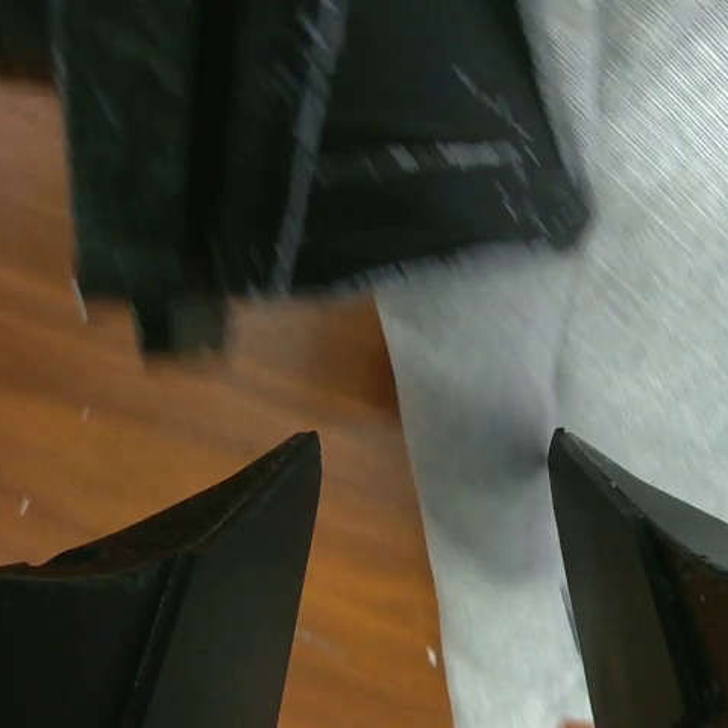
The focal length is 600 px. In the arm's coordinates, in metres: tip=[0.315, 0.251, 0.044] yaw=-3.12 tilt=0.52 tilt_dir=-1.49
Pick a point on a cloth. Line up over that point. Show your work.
Cloth: pixel (721, 340)
Spot straight below the gripper: (437, 404)
Error right in the picture ≈ 0.080 m
Error up in the picture ≈ 0.019 m
Picture right, in the arm's axes = (cos(yaw), sin(yaw)) = (cos(-3.12), sin(-3.12)) = (-1.000, -0.022)
Picture up, in the arm's axes = (-sin(yaw), cos(yaw)) = (0.022, -1.000)
Move = error right * picture right + error up * picture up = 0.080 * (-1.000, -0.022) + 0.019 * (0.022, -1.000) = (-0.080, -0.021) m
Target = tip + move = (0.315, 0.251) + (-0.080, -0.021) = (0.235, 0.230) m
Length of the move = sqrt((-0.080)^2 + (-0.021)^2) = 0.083 m
Lined up before moving (within 0.02 m)? 0.083 >= 0.02, so no
